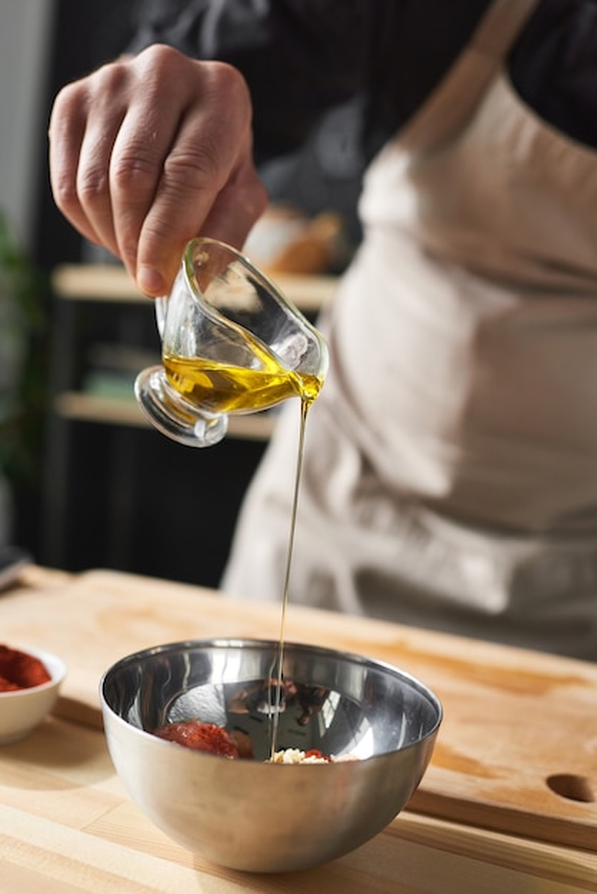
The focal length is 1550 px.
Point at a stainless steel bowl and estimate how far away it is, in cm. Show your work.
Position in the image: (263, 789)
Endpoints: (106, 734), (426, 760)
Apparent size = √((426 - 106)² + (760 - 734)²) = 321 px
Actual size ≈ 17.0 cm
Depth = focal length · actual size / apparent size = 1550 · 17.0 / 321 = 82.1 cm
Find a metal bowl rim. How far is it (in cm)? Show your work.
Position in the image: (269, 646)
Endpoints: (109, 669), (437, 697)
Apparent size = √((437 - 109)² + (697 - 669)²) = 329 px
Actual size ≈ 19.6 cm
Depth = focal length · actual size / apparent size = 1550 · 19.6 / 329 = 92.3 cm
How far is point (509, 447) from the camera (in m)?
1.424
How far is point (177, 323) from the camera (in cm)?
93.4
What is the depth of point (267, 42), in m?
1.401
